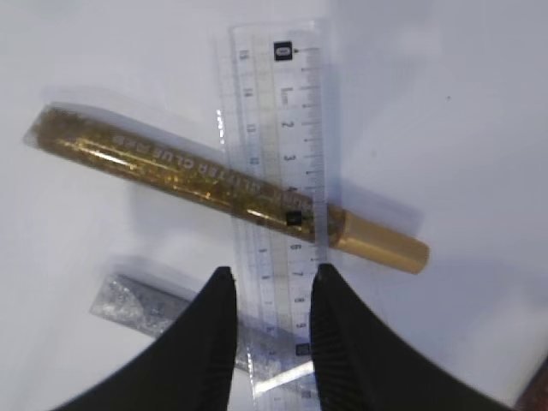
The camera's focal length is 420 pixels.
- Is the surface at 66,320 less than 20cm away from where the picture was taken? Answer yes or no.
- Yes.
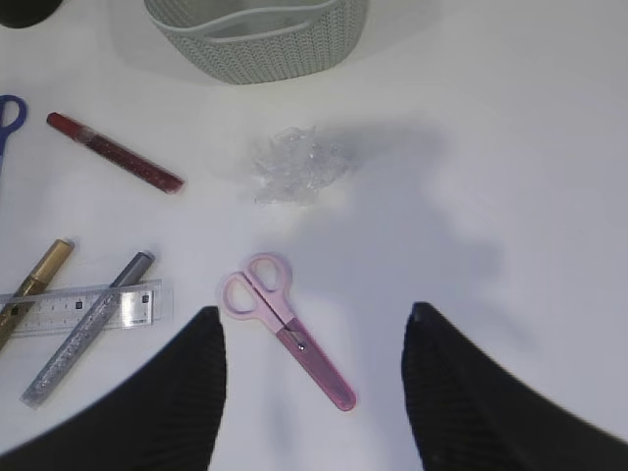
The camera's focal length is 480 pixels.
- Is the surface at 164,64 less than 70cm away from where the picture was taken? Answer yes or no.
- Yes.
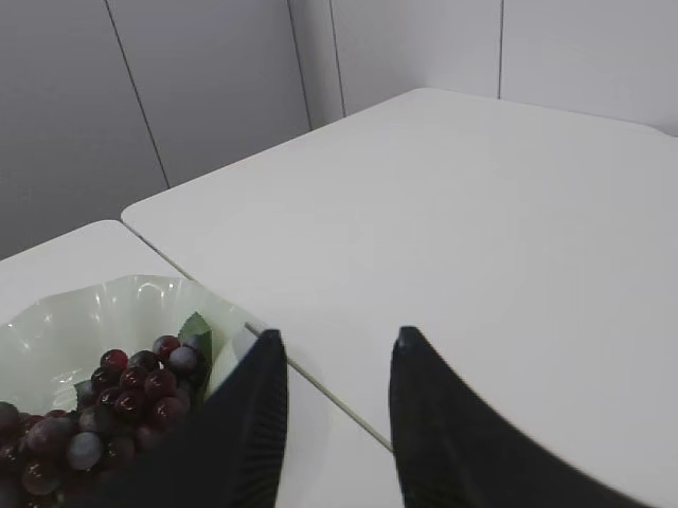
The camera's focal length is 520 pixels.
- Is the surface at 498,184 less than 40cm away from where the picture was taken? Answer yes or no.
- No.
